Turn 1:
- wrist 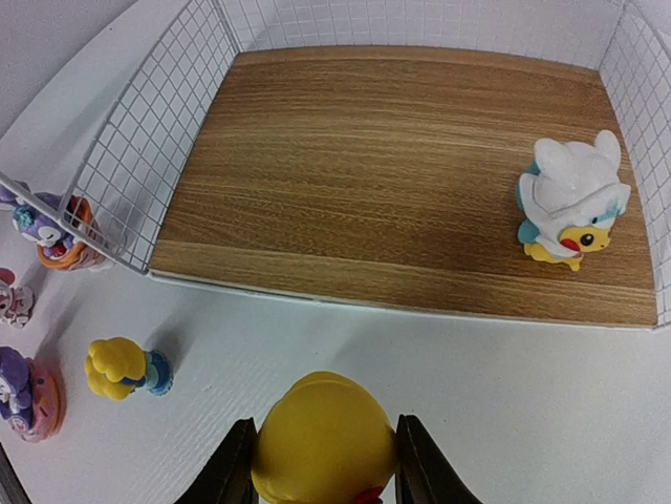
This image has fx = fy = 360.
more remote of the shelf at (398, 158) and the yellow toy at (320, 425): The shelf.
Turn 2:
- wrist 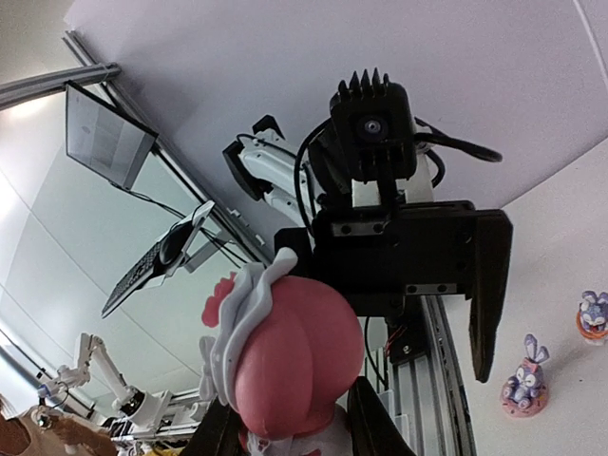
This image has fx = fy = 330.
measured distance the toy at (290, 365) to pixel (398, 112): 12 cm.
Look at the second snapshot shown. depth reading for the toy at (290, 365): 6 cm.
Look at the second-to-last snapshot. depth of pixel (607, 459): 12 cm.
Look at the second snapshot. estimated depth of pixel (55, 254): 148 cm.
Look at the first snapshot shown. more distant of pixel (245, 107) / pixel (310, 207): Pixel (245, 107).
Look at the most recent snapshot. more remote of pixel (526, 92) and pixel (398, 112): Pixel (526, 92).
